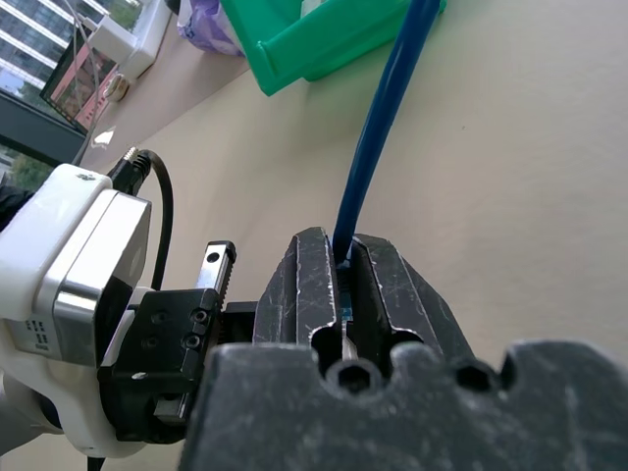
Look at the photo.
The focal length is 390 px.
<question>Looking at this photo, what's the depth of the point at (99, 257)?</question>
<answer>9.7 cm</answer>
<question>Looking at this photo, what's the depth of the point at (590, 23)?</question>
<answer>14.5 cm</answer>
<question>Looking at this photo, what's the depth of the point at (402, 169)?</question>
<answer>18.2 cm</answer>
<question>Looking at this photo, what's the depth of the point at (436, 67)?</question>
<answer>19.2 cm</answer>
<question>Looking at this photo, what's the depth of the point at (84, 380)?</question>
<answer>12.3 cm</answer>
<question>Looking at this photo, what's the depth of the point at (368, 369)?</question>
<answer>5.3 cm</answer>
